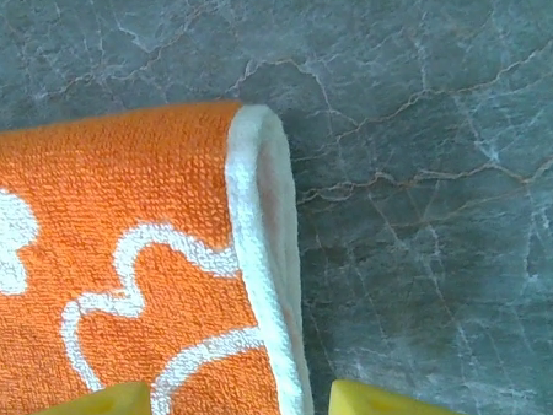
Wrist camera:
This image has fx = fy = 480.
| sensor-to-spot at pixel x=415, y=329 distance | 12.7 cm |
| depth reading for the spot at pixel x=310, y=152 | 12.8 cm |
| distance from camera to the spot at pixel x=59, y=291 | 12.9 cm |
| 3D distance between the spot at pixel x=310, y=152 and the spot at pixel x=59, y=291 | 7.9 cm |
